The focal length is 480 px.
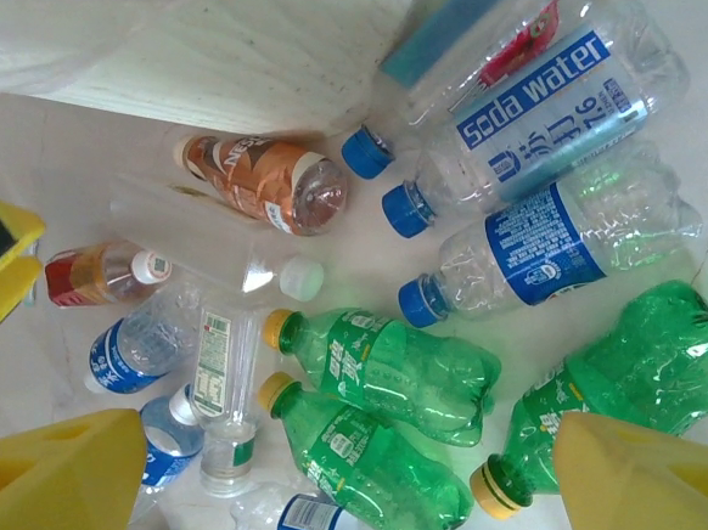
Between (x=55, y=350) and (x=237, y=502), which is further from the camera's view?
(x=55, y=350)

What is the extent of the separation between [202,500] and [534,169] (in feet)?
1.333

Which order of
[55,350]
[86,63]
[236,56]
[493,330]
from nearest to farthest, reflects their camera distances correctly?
[86,63] → [236,56] → [493,330] → [55,350]

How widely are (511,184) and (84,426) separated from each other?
22.1 centimetres

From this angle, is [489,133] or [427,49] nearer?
[489,133]

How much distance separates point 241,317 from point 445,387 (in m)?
0.150

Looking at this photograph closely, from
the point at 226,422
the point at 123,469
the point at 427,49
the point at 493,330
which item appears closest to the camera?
the point at 123,469

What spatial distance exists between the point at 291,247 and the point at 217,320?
0.075 meters

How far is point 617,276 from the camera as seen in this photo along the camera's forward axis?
10.69 inches

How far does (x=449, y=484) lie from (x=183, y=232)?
0.841 feet

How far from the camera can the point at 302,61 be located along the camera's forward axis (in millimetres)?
240

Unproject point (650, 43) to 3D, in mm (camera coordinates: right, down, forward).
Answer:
(135, -101, 218)

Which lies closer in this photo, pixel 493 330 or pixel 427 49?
pixel 427 49

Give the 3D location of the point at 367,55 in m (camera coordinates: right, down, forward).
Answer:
(0.008, -0.120, 0.273)

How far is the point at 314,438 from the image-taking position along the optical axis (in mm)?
311

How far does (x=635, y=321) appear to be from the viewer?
0.754 feet

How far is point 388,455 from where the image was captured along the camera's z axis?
0.998 feet

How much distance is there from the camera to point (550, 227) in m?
0.234

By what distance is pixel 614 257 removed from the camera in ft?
0.754

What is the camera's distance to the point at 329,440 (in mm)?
306

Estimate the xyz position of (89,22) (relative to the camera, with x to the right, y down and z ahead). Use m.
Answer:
(-0.088, -0.081, 0.155)

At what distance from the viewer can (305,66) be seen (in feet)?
0.807

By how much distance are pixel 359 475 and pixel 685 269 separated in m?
0.220
